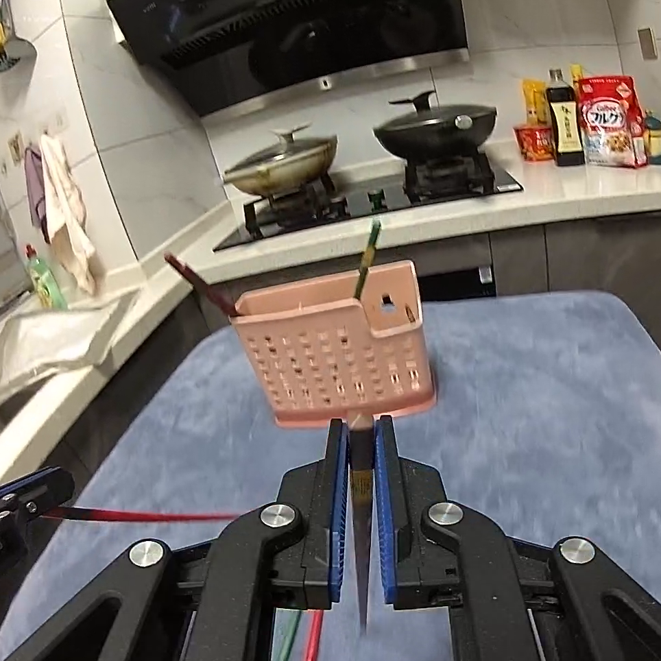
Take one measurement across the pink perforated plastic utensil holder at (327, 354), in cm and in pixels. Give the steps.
Physical span ≈ 18.0 cm
Opposite edges: (251, 363), (423, 334)
Span in the image = sqrt((423 - 251)^2 + (363 - 334)^2) = 174 px
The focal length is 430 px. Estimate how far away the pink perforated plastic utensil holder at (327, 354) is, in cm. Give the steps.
Distance = focal length * physical span / span in the image = 430 * 18.0 / 174 = 44.5 cm
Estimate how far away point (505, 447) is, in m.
0.374
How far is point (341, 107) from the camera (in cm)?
124.3
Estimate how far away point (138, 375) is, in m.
0.743
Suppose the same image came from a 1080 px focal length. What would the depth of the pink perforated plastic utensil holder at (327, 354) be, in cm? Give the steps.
Distance = focal length * physical span / span in the image = 1080 * 18.0 / 174 = 111.7 cm
